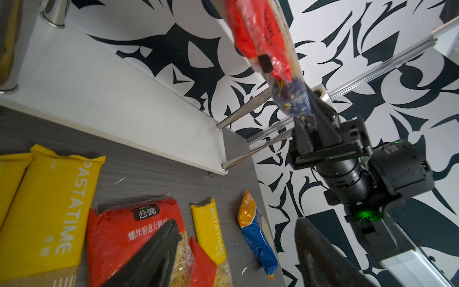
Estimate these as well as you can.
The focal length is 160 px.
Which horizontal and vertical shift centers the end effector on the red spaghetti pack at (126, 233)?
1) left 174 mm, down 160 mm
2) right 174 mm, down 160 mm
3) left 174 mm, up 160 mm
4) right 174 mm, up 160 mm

1

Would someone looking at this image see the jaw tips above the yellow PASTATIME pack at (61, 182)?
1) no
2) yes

1

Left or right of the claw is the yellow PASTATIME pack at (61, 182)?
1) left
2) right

1

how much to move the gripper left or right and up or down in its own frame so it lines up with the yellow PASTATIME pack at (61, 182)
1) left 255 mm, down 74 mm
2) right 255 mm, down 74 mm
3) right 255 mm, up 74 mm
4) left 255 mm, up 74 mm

1

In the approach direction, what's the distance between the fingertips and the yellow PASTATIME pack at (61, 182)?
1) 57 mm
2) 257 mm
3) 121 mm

3

